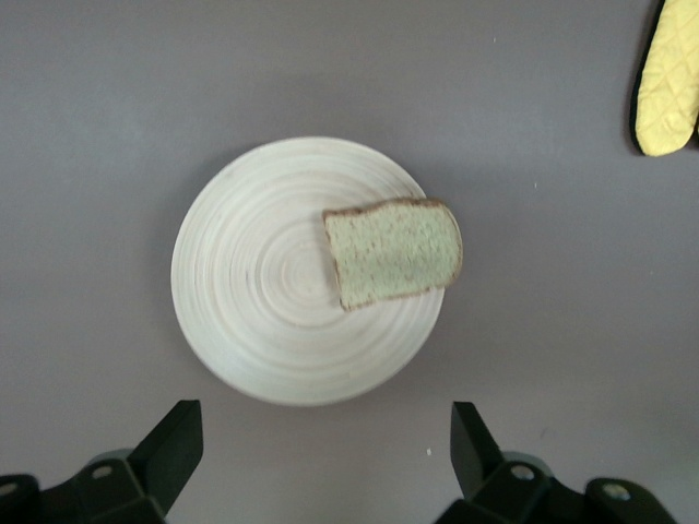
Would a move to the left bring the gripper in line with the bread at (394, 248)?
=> No.
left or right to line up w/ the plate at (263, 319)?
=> My answer: left.
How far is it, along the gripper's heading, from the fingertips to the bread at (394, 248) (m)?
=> 0.307 m.
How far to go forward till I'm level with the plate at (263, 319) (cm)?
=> 32.1 cm in the pointing direction.
